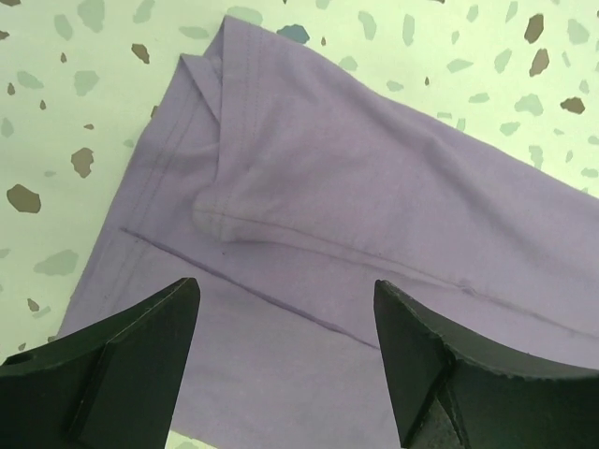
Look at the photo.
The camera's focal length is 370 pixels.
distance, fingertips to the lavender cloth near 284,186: 0.09 m
